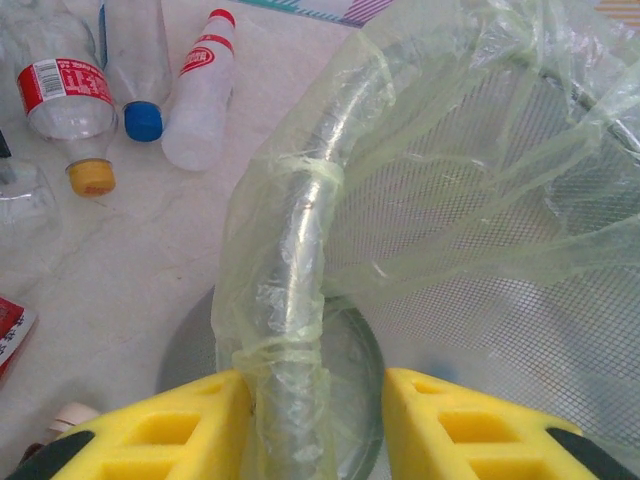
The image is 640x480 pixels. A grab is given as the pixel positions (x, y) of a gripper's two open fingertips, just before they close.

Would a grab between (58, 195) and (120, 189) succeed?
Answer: Yes

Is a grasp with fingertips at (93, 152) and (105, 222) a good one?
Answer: Yes

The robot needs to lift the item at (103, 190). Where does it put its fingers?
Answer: [[85, 155], [103, 220]]

